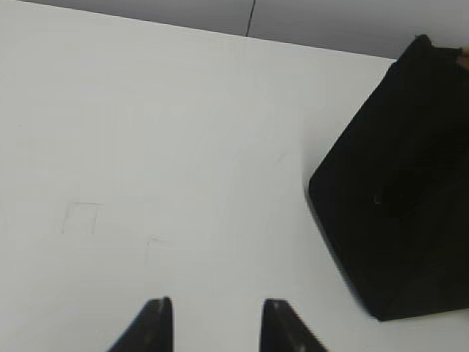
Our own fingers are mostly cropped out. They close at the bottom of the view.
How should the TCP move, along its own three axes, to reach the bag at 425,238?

Right by 15.2 cm, down by 7.5 cm and forward by 22.4 cm.

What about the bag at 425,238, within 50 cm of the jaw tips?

Yes.

